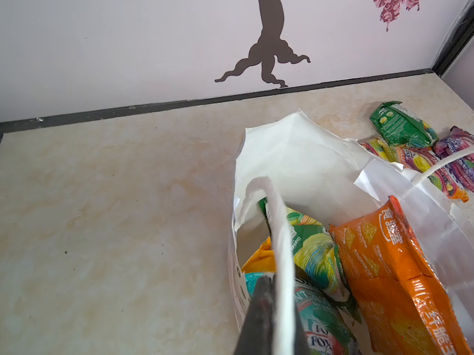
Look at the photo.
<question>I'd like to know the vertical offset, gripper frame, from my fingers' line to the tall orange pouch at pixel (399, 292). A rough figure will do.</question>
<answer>You need 0.10 metres down.</answer>
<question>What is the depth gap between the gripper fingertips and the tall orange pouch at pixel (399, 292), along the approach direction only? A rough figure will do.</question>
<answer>Approximately 0.07 metres.</answer>
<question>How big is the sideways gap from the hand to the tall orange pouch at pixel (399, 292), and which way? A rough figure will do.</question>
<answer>0.11 metres right or so.</answer>
